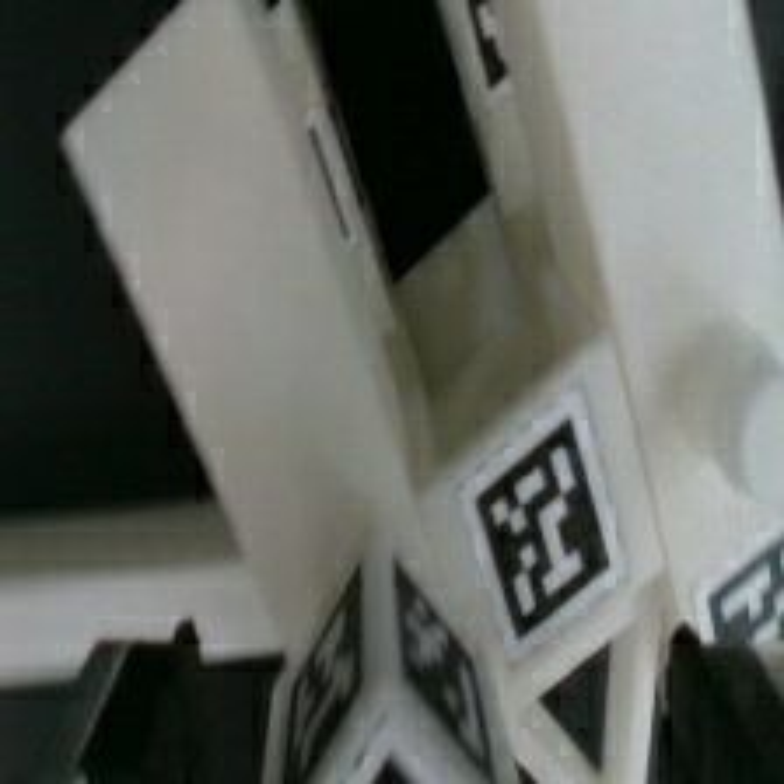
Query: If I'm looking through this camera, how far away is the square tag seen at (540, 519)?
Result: roughly 108 mm
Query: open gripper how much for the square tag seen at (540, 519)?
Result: roughly 26 mm
